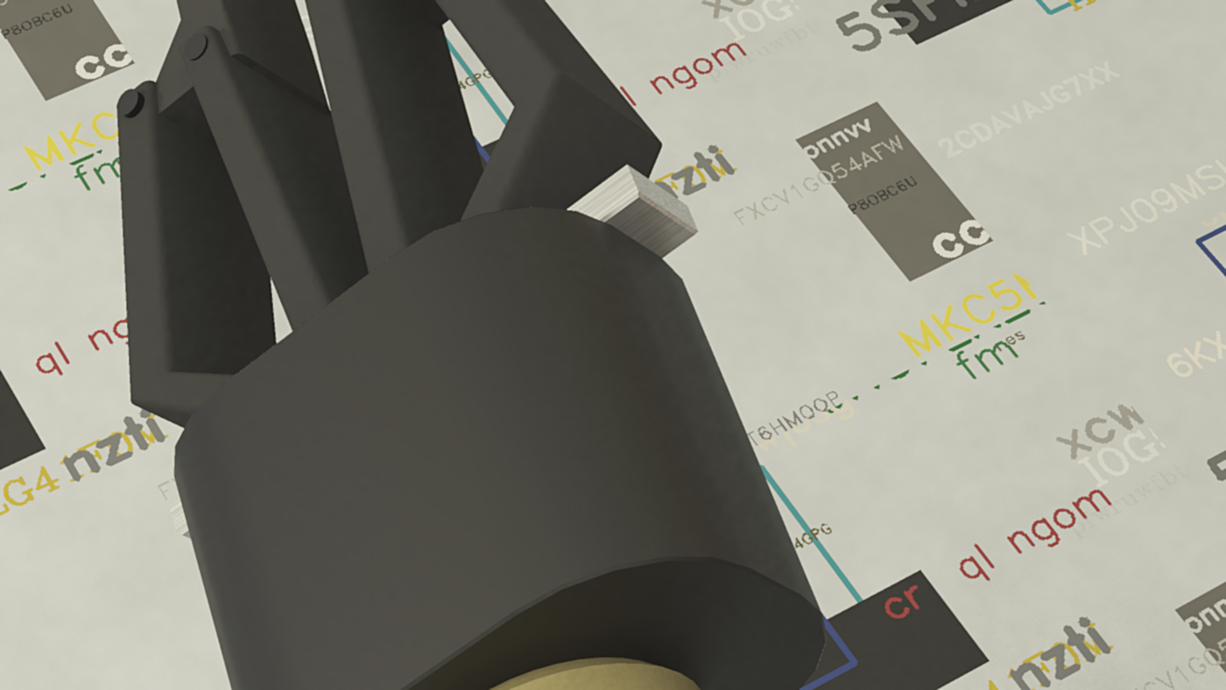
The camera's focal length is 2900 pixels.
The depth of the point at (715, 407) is 39.5 cm.
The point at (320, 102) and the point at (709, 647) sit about 13.3 cm from each other.
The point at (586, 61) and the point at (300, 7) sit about 119.4 cm from each other.
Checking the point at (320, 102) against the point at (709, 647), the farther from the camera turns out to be the point at (320, 102).
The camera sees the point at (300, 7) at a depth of 160.8 cm.
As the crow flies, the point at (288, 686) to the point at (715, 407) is 6.9 cm.
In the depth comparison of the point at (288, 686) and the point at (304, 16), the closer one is the point at (288, 686).
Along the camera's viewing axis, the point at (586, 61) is 43.5 cm out.
